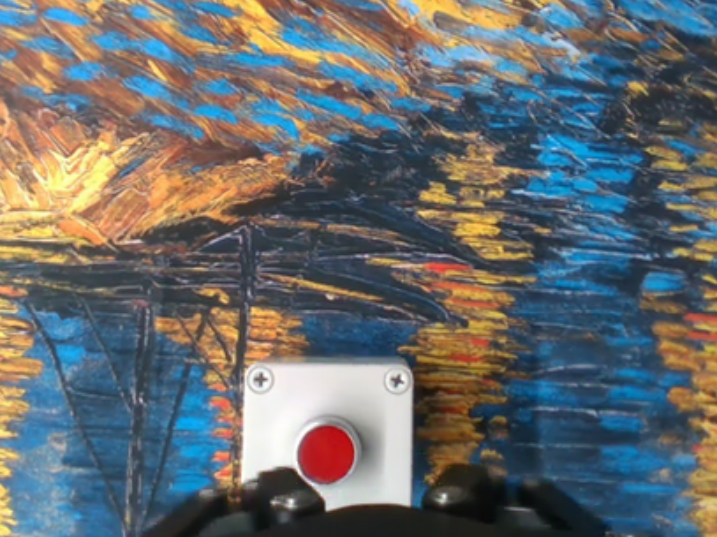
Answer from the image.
Of the spot at pixel (240, 264) and the button at pixel (330, 451), the one sitting further away is the spot at pixel (240, 264).
The spot at pixel (374, 80) has a depth from the camera of 41 centimetres.
Straight-line distance, the button at pixel (330, 451) to the spot at pixel (640, 275): 19 centimetres.
The spot at pixel (129, 46) is at a depth of 41 centimetres.
